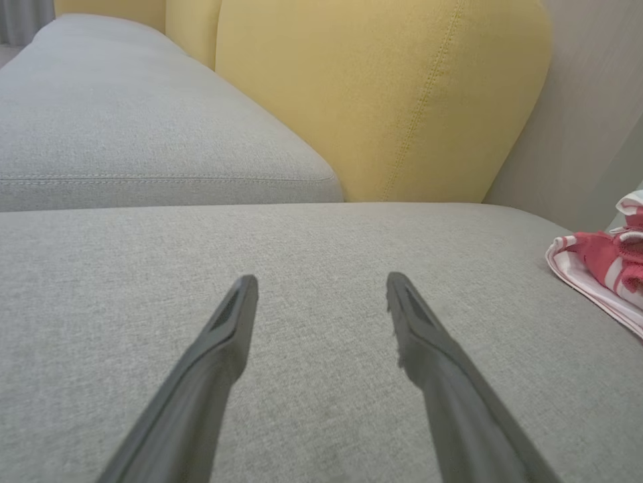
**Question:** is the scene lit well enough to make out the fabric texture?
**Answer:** Yes, the light is soft and even, and the weave of the grey fabric shows.

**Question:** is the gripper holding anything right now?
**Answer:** No, there's nothing between the fingers.

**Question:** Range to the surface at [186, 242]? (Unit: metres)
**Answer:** 0.225 meters.

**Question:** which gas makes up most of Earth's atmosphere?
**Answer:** nitrogen

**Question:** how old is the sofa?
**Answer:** can't tell from the photo

